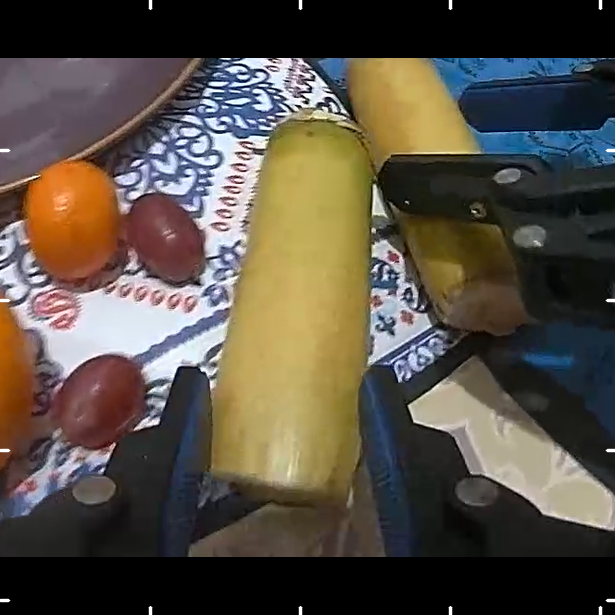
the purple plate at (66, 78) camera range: 19.5 centimetres
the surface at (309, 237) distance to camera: 14.6 centimetres
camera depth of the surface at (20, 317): 15.6 centimetres
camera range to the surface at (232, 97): 20.1 centimetres
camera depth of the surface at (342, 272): 14.2 centimetres
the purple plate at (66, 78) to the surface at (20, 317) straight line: 10.1 centimetres
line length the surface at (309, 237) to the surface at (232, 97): 8.6 centimetres
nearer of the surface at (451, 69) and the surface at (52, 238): the surface at (52, 238)
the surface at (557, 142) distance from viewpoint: 22.6 centimetres
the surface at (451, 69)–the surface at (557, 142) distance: 5.8 centimetres
